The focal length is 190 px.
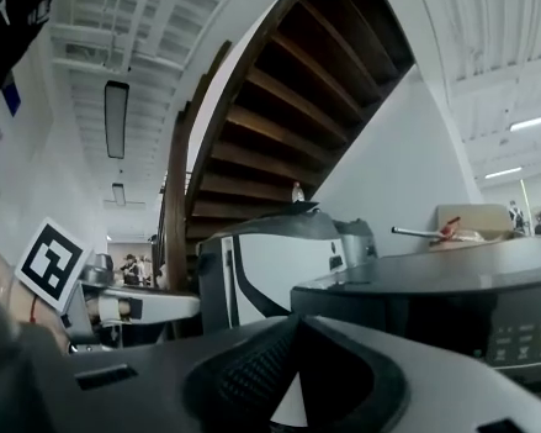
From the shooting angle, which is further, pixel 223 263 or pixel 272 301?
pixel 223 263

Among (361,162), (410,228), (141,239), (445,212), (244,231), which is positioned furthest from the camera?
(141,239)

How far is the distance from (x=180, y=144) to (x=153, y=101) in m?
0.822

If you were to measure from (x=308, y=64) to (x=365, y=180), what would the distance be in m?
1.135

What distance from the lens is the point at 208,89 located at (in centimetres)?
128.0

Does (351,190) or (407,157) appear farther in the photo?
(351,190)

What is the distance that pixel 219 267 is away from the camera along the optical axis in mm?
776

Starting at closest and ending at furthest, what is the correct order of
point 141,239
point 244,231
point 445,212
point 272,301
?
point 272,301, point 244,231, point 445,212, point 141,239

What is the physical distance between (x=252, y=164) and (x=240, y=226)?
843 mm

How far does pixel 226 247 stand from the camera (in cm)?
76.2

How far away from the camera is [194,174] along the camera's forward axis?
1407mm

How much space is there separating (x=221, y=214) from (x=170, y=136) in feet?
4.470

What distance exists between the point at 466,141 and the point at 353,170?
3059 millimetres

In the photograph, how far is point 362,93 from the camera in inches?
56.05

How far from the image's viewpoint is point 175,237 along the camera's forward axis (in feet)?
4.841

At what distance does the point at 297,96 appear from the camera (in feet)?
4.151

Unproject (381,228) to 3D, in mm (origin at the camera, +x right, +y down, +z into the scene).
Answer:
(1022, 110, 1518)

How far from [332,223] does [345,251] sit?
35.6cm

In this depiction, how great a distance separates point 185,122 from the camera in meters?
1.579

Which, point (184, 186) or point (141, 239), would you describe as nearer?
point (184, 186)

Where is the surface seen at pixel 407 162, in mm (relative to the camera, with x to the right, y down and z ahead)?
(1207, -509, 1357)

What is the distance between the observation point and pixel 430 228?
1203 mm

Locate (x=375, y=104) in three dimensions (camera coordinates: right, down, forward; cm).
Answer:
(99.6, -114.0, 150.3)
